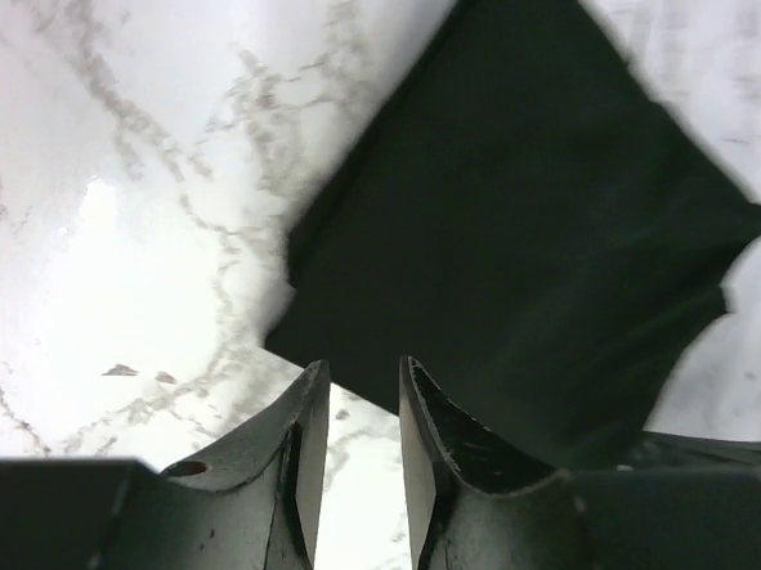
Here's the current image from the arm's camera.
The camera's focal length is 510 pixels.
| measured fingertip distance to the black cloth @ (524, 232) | 15.1 cm. |
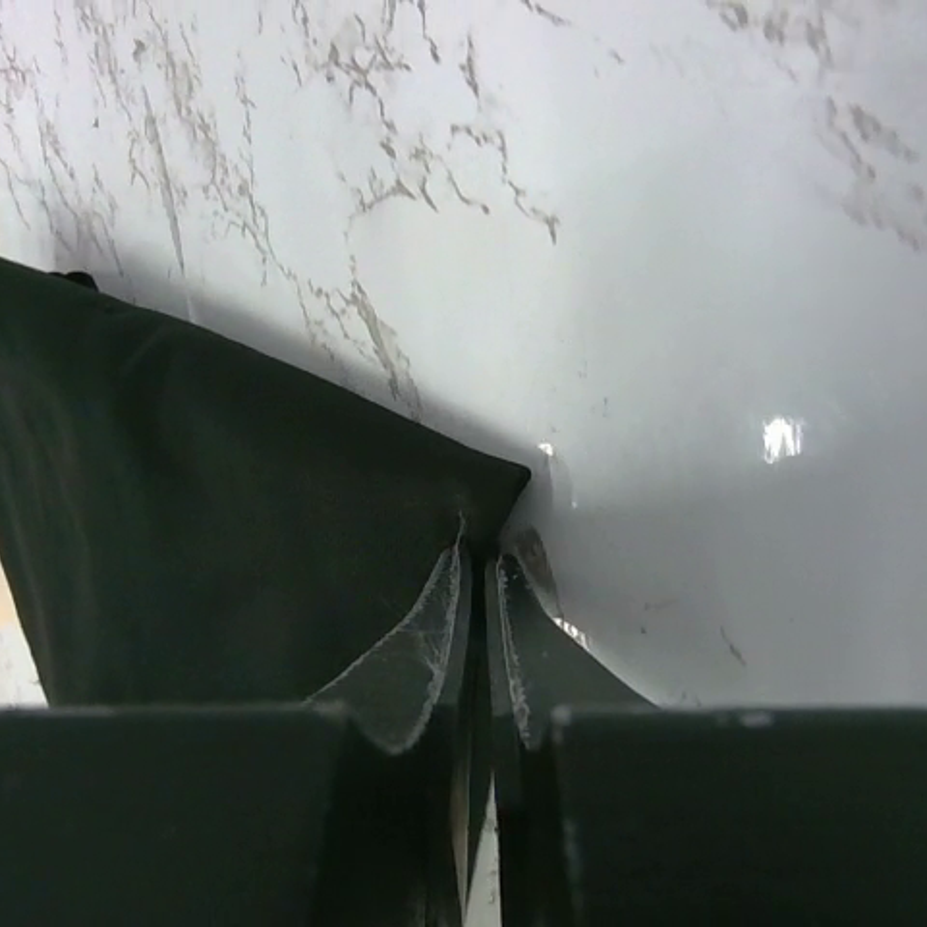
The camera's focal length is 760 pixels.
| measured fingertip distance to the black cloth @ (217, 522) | 8.8 cm. |
